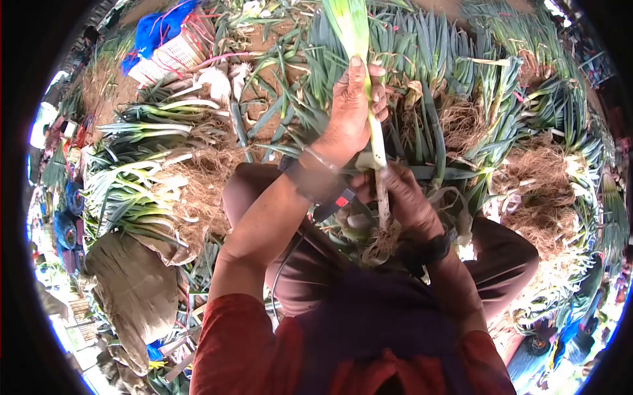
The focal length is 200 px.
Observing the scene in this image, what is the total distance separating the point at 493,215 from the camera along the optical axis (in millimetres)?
783

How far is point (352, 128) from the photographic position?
24.2cm

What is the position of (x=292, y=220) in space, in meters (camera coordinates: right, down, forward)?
(-0.057, 0.029, 0.268)

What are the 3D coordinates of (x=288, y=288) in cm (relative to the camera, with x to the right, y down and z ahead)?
(-8.5, 16.3, 33.6)

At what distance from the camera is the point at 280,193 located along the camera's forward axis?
0.254m

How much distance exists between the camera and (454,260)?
296 millimetres

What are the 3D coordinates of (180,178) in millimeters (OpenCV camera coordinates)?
(-550, -72, 566)

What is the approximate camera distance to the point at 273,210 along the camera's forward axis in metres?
0.254

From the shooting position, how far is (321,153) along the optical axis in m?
0.245

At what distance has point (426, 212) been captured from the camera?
0.983 ft

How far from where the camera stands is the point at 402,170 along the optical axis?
1.047 feet

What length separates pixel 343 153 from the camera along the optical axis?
254 mm
